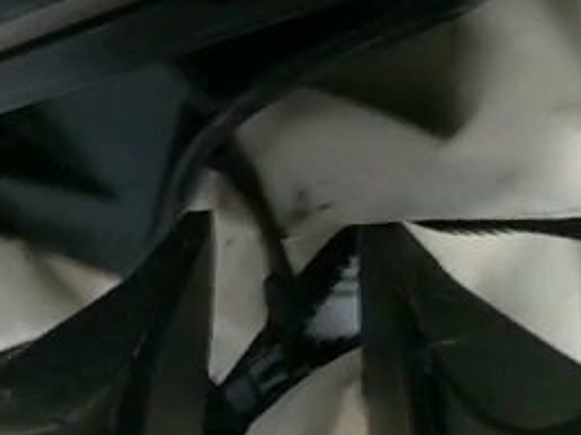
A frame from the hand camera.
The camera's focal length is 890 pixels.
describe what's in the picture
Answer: A close-up of two black gripper fingers at a dark zipper slider on pale fabric, with zipper teeth to the right and a black cord and dark panels above.
The dark zipper slider located at <286, 346> vs the surface at <28, 66>, which is nearer the lens?
Answer: The surface at <28, 66>
distance from the surface at <436, 270> to the surface at <171, 373>?
Answer: About 3.7 centimeters
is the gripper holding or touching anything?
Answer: It looks to have a dark, glossy zipper slider between its fingers.
Between the surface at <330, 52> and the dark zipper slider located at <286, 346>, what's the distance?
Answer: About 9.5 centimeters
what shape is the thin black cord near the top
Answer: long and curved
